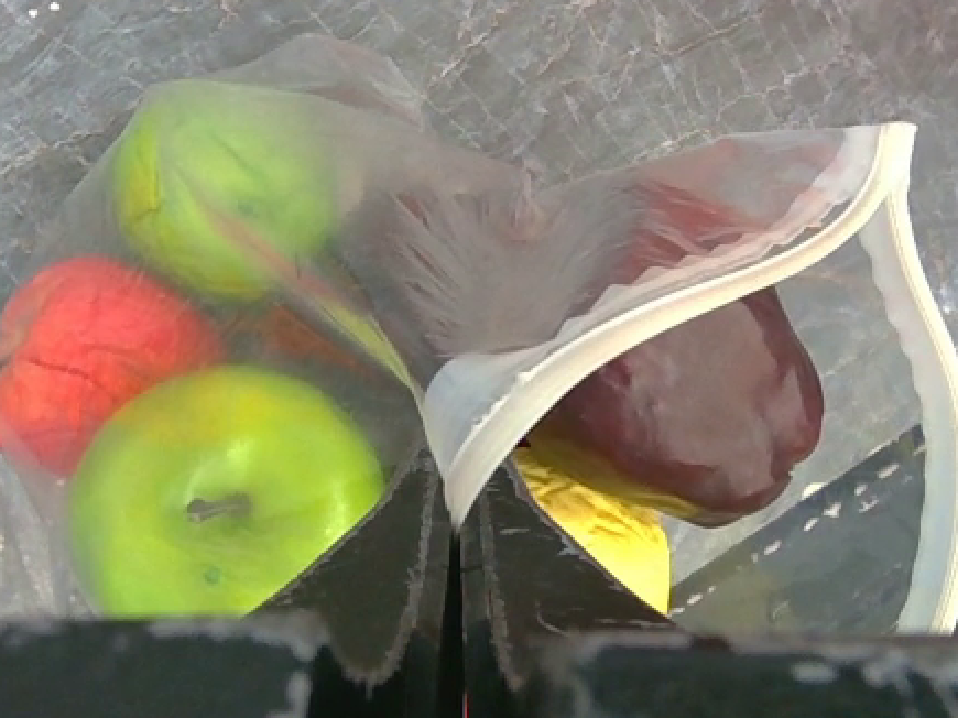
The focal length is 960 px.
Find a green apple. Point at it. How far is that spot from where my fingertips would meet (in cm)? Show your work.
Where the fingertips would meet: pixel (458, 445), depth: about 14.9 cm
Green apple: pixel (225, 483), depth: about 22.4 cm
Forward = object depth - fingertip depth = 22.4 - 14.9 = 7.5 cm
Right of the fingertips: about -5.6 cm
Down from the fingertips: about 1.8 cm
Total distance = sqrt(forward^2 + right^2 + down^2) = sqrt(7.5^2 + (-5.6)^2 + 1.8^2) = 9.5 cm
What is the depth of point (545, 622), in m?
0.078
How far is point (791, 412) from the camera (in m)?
0.218
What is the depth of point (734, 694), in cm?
3.2
